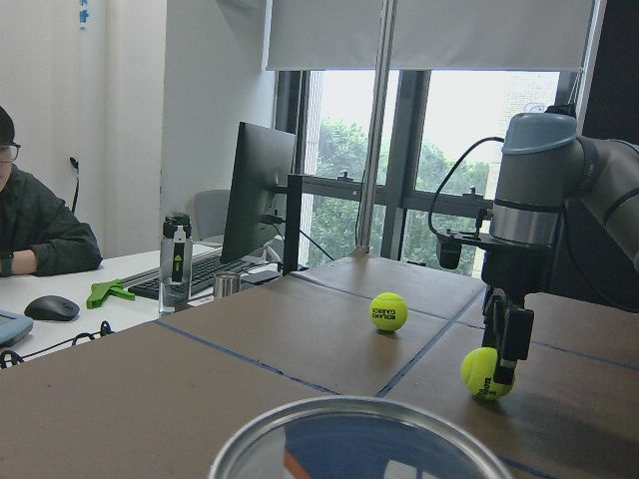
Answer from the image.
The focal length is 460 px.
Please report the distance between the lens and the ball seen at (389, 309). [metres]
0.800 m.
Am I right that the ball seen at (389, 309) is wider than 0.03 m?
Yes.
